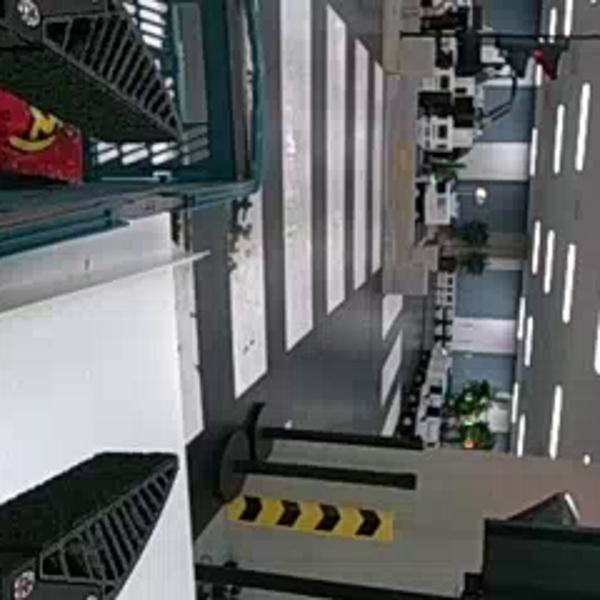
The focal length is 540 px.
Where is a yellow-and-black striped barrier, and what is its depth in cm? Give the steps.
Pixel: (296, 516)
Edges: (228, 507), (392, 527)
Apparent size = sqrt((392 - 228)**2 + (527 - 507)**2) = 165 px
Real size ~ 77.5 cm
Distance from the camera = focal length * real size / apparent size = 540 * 77.5 / 165 = 253.6 cm
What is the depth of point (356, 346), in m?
5.356
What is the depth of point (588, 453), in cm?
653.1
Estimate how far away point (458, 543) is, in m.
2.404
